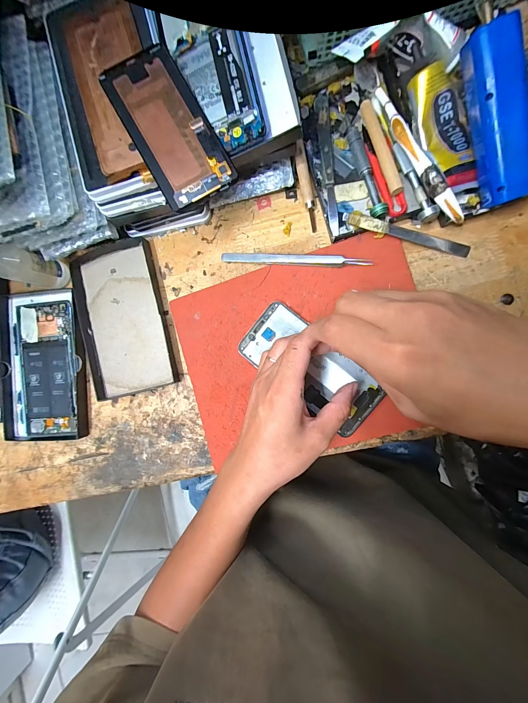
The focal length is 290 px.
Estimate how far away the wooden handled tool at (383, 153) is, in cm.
28.2
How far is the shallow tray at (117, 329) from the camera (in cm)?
33.4
